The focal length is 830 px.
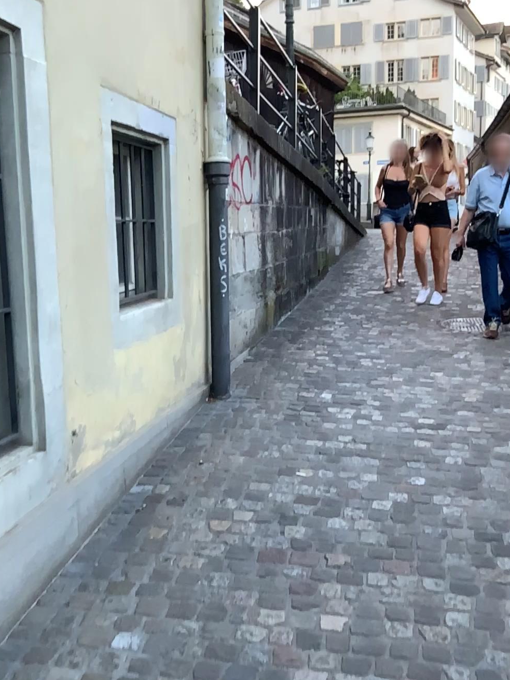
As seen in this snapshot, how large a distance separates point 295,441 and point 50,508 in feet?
5.23

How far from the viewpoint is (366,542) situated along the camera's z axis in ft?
9.91

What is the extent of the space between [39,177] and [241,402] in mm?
2335

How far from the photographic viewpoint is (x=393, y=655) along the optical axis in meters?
2.31

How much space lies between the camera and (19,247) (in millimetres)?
2716

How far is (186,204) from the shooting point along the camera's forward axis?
4.45 meters

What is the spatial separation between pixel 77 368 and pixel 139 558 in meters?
0.73

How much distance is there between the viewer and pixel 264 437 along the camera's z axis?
4200 millimetres

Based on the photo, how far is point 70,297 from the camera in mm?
2976

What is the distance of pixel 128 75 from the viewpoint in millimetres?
3549

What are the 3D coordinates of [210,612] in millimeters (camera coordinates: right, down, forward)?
(-139, 845, 2543)

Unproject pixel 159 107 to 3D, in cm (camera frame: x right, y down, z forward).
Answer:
(-45, -111, 398)

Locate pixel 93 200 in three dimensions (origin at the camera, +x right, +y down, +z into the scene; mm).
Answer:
(-616, -531, 3187)

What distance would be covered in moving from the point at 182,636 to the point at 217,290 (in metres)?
2.75

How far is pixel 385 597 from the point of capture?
2627 millimetres

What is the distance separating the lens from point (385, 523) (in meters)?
3.19
